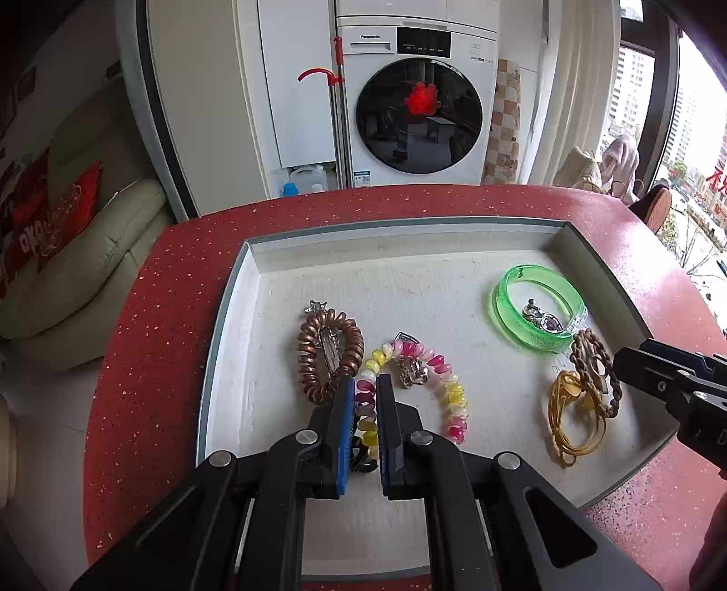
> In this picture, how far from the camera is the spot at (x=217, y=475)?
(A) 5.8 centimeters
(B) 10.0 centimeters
A
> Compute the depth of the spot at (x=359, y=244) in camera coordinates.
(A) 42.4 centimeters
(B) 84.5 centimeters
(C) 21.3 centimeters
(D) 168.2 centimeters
C
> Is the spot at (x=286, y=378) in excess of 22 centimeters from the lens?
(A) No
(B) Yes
A
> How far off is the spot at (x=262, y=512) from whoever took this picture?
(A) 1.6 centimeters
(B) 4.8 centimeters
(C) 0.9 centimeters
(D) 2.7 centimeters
B
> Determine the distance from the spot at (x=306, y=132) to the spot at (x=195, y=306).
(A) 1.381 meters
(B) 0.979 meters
B
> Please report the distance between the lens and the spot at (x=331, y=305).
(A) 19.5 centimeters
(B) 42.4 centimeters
A
